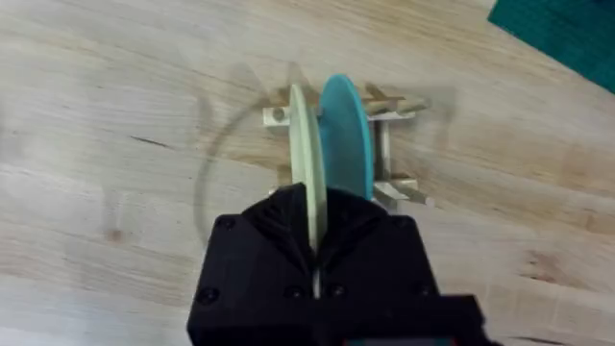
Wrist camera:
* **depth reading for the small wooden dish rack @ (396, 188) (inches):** 11.8
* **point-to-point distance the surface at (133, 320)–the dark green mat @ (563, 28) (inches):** 17.9
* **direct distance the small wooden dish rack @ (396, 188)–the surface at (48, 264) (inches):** 11.8
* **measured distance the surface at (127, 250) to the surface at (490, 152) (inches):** 13.0
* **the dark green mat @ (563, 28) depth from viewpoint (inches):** 12.2
